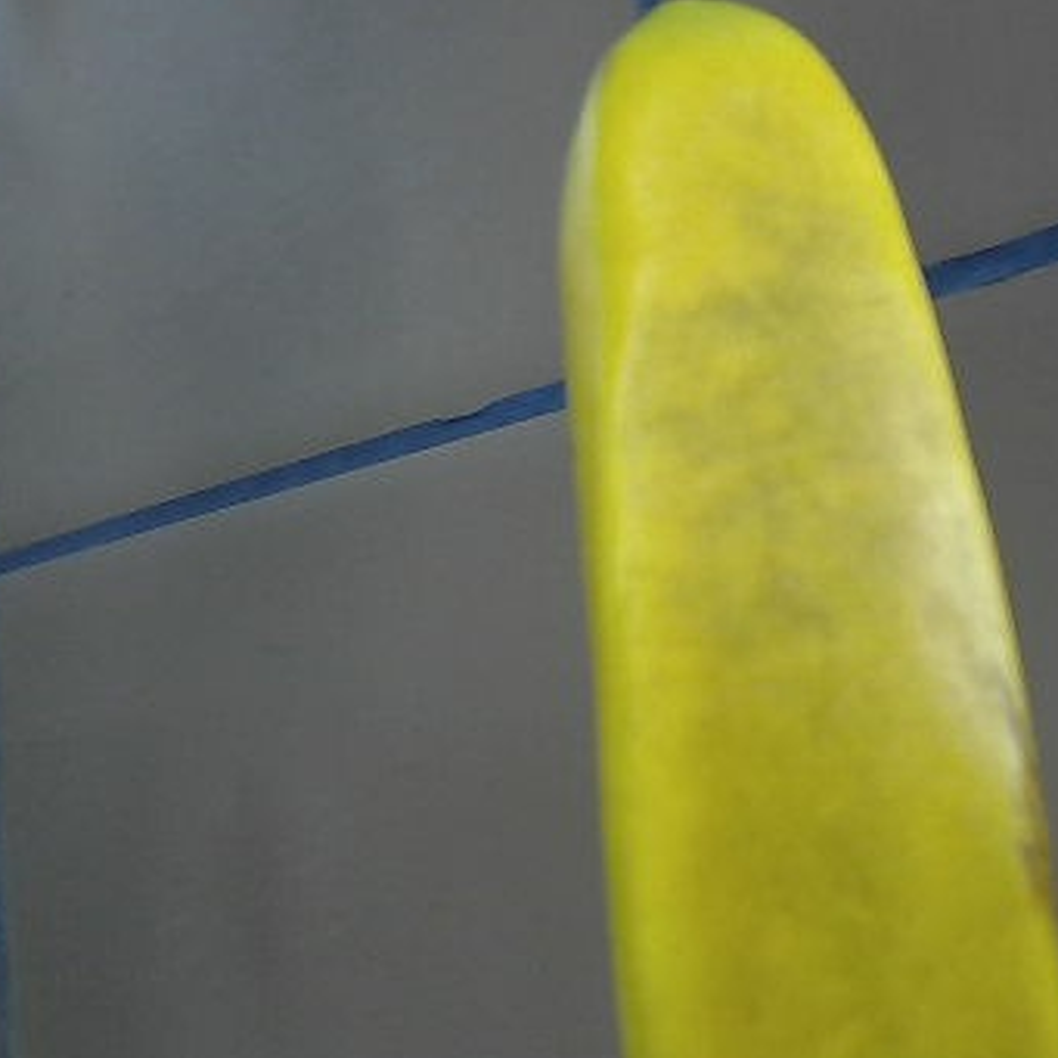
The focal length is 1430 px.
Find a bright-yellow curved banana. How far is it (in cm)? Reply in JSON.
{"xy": [836, 929], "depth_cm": 11.2}
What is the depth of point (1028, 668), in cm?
38.0
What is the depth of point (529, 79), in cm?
49.3
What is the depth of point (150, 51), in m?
0.614
